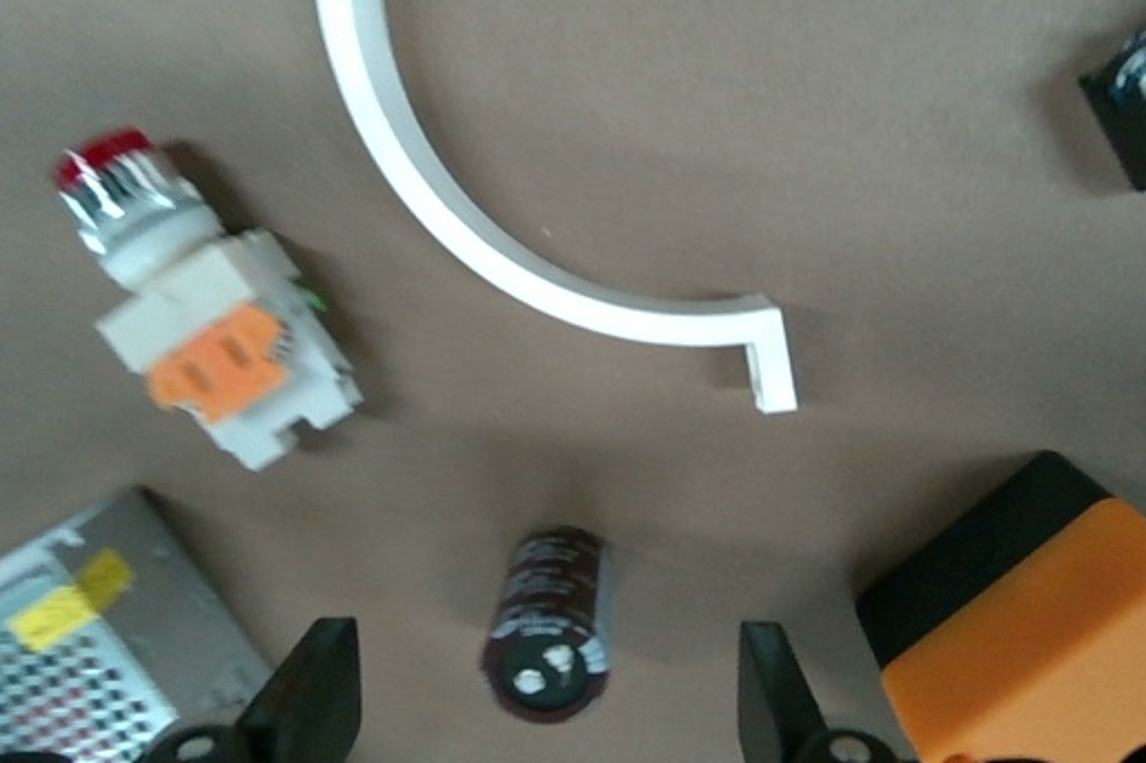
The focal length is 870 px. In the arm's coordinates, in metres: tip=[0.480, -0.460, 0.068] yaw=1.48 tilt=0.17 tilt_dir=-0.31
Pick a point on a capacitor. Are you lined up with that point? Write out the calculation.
Capacitor: pixel (552, 623)
Where the gripper would land: (561, 592)
Offset right in the picture ≈ -0.001 m
Offset up in the picture ≈ -0.003 m
Picture right, in the arm's axes = (cos(yaw), sin(yaw)) = (cos(1.48), sin(1.48)) = (0.091, 0.996)
Picture up, in the arm's axes = (-sin(yaw), cos(yaw)) = (-0.996, 0.091)
Move = offset right × picture right + offset up × picture up = -0.001 × (0.091, 0.996) + (-0.003) × (-0.996, 0.091) = (0.003, -0.001) m
Goal = tip + move = (0.480, -0.460) + (0.003, -0.001) = (0.483, -0.461) m
Distance to move = √(0.003² + (-0.001)²) = 0.003 m
Lined up (within 0.02 m)? 0.003 < 0.02, so yes
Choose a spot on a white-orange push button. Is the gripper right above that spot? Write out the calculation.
White-orange push button: pixel (225, 328)
Where the gripper would land: (561, 592)
Offset right in the picture ≈ -0.074 m
Offset up in the picture ≈ 0.063 m
Picture right, in the arm's axes = (cos(yaw), sin(yaw)) = (cos(1.48), sin(1.48)) = (0.091, 0.996)
Picture up, in the arm's axes = (-sin(yaw), cos(yaw)) = (-0.996, 0.091)
Move = offset right × picture right + offset up × picture up = -0.074 × (0.091, 0.996) + 0.063 × (-0.996, 0.091) = (-0.069, -0.068) m
Goal = tip + move = (0.480, -0.460) + (-0.069, -0.068) = (0.411, -0.528) m
Distance to move = √((-0.069)² + (-0.068)²) = 0.097 m
Lined up (within 0.02 m)? 0.097 ≥ 0.02, so no
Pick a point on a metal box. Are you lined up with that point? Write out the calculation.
Metal box: pixel (16, 664)
Where the gripper would land: (561, 592)
Offset right in the picture ≈ -0.134 m
Offset up in the picture ≈ -0.020 m
Picture right, in the arm's axes = (cos(yaw), sin(yaw)) = (cos(1.48), sin(1.48)) = (0.091, 0.996)
Picture up, in the arm's axes = (-sin(yaw), cos(yaw)) = (-0.996, 0.091)
Move = offset right × picture right + offset up × picture up = -0.134 × (0.091, 0.996) + (-0.020) × (-0.996, 0.091) = (0.008, -0.135) m
Goal = tip + move = (0.480, -0.460) + (0.008, -0.135) = (0.488, -0.595) m
Distance to move = √(0.008² + (-0.135)²) = 0.135 m
Lined up (within 0.02 m)? 0.135 ≥ 0.02, so no
